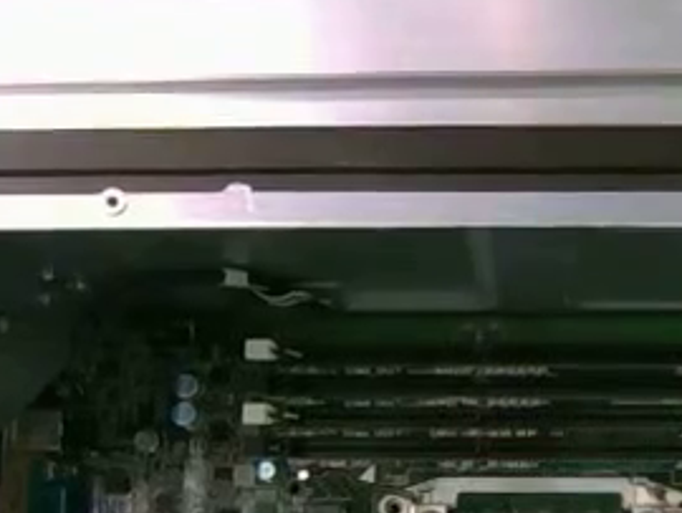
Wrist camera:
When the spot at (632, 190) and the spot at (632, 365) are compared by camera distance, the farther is the spot at (632, 365).
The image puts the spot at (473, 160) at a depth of 18 centimetres.
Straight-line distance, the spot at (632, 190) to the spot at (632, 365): 15 centimetres.
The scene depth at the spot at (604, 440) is 31 centimetres.
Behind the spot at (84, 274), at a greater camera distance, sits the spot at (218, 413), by 5 centimetres.
